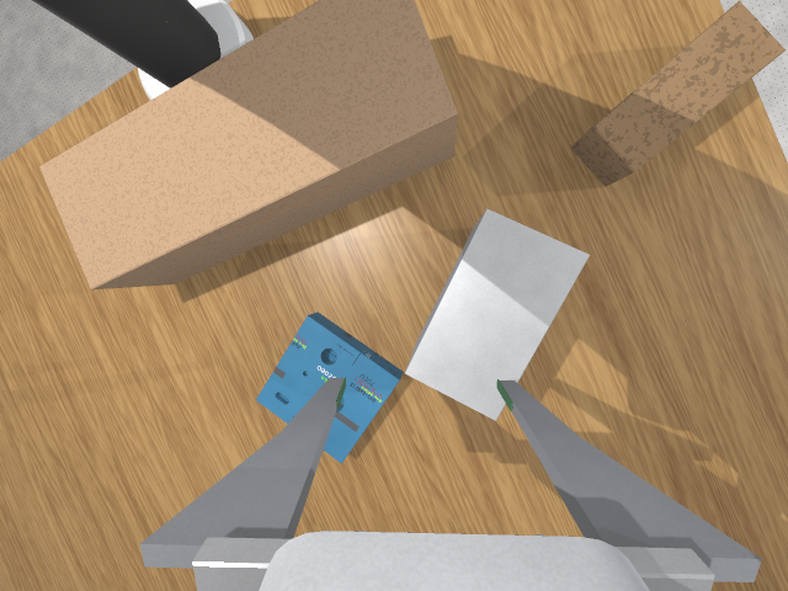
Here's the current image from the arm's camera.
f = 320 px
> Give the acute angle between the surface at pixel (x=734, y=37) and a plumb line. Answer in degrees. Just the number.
90
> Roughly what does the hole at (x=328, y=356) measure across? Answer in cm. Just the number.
1.3
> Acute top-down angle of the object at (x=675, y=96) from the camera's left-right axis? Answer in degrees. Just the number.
41
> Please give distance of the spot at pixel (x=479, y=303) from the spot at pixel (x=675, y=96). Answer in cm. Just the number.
15.8
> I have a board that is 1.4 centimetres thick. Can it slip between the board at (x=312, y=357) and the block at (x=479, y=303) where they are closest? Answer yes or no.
yes
